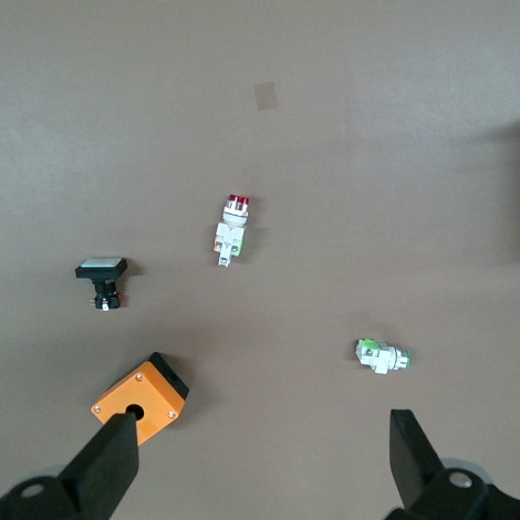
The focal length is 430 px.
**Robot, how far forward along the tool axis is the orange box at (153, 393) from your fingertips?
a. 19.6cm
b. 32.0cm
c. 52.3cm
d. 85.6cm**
b.

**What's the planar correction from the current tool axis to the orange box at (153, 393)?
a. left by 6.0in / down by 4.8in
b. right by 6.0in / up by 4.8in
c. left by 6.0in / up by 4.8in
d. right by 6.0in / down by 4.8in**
a.

